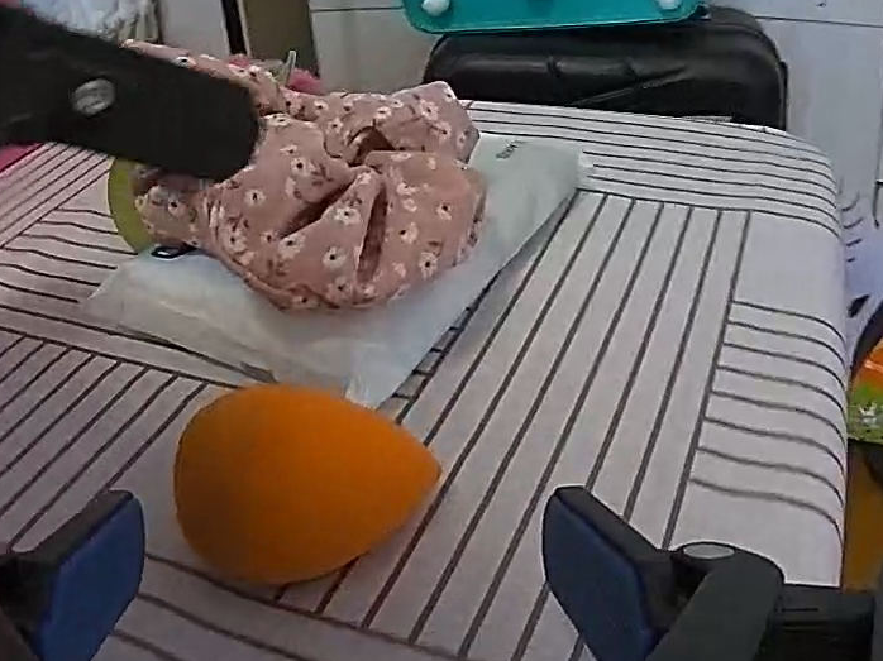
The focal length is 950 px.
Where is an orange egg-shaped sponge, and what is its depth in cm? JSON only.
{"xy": [290, 479], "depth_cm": 17.6}
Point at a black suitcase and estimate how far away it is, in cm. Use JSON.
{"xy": [712, 62], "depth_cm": 80.3}
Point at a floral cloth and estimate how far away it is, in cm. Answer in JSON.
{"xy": [361, 200], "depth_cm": 22.6}
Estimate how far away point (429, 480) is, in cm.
19.3
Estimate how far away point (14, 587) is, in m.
0.095
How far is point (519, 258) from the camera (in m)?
0.289
